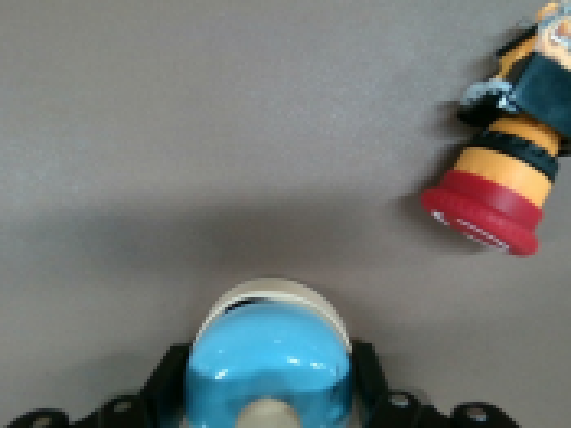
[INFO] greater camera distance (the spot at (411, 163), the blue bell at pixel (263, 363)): the spot at (411, 163)
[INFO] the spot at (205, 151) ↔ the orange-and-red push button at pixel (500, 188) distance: 9.9cm
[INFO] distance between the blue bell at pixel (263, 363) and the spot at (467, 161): 8.8cm
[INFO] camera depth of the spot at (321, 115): 14.4cm
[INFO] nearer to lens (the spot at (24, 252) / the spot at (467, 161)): the spot at (467, 161)
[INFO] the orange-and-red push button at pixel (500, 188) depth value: 11.3cm
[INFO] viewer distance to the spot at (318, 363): 12.4cm
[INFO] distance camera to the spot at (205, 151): 14.7cm
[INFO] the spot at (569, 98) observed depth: 11.2cm
